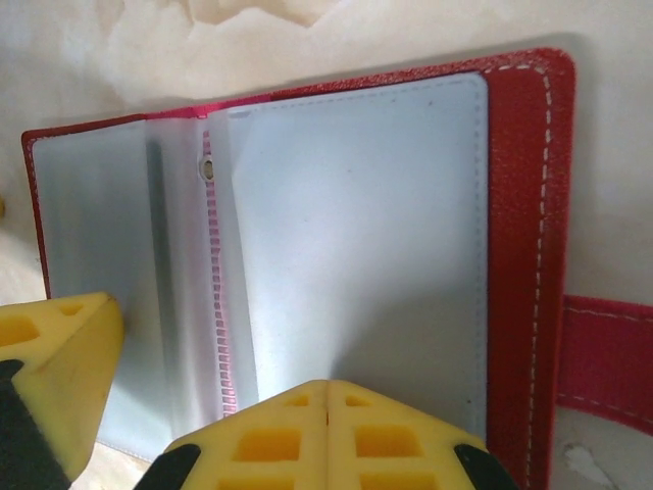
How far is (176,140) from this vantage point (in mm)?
100

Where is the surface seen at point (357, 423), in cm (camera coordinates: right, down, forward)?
(0.5, 3.1, 7.1)

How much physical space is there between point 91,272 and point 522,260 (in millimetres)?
117

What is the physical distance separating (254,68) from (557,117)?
66 millimetres

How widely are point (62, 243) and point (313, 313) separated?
89 millimetres

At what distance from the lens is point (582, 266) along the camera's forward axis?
7.1 centimetres

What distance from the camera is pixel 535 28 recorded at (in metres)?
0.068

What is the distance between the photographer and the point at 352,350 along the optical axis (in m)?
0.089

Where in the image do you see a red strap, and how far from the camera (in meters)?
(607, 357), 0.070 meters

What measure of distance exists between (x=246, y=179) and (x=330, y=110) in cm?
2.5

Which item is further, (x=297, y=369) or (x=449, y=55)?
(x=297, y=369)

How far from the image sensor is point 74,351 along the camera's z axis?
0.276 feet

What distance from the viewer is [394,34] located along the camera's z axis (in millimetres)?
79

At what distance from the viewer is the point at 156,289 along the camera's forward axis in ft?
0.351

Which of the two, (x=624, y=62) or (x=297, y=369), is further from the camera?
(x=297, y=369)

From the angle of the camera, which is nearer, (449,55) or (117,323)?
(449,55)

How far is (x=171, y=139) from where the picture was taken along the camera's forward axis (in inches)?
3.91

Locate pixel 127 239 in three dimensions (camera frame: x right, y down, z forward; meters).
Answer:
(-0.055, -0.003, 0.109)
